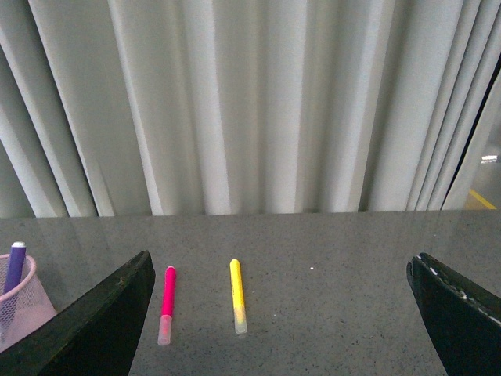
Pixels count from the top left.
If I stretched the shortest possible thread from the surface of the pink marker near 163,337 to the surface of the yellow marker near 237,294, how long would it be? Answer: 8.3 cm
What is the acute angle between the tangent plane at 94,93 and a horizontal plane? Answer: 84 degrees
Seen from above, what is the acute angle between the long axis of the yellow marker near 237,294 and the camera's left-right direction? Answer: 84 degrees
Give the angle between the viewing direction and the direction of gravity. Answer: 62 degrees
